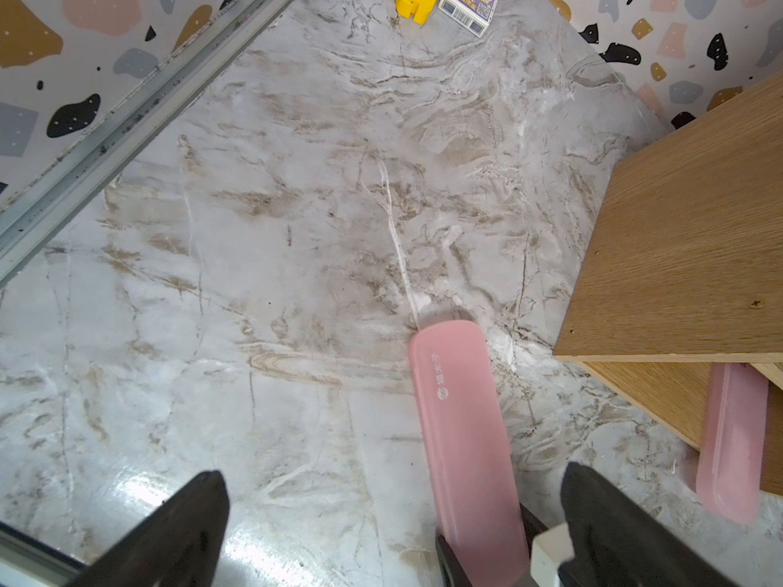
Q1. how much do we shift the wrist sideways to center the fingers on the pink case located at x=468, y=447
A1. Something like 6.3 centimetres to the right.

